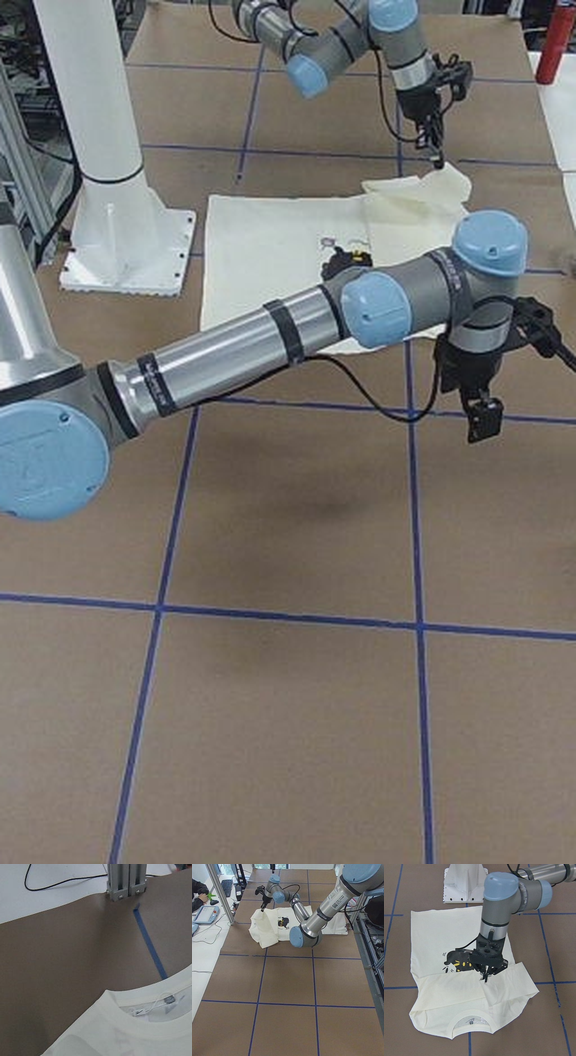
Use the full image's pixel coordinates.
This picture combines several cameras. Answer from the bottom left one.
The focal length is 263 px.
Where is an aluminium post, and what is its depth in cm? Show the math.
Position in the image: (122, 871)
Endpoints: (107, 872), (146, 872)
Size in pixels = 146 - 107 = 39 px
Real size ~ 6.8 cm
Depth = focal length * real size / size in pixels = 263 * 6.8 / 39 = 45.9 cm
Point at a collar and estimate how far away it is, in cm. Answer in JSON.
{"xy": [165, 1030], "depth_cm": 37.9}
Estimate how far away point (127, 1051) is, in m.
0.370
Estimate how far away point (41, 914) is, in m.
0.488
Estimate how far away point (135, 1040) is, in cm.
37.5
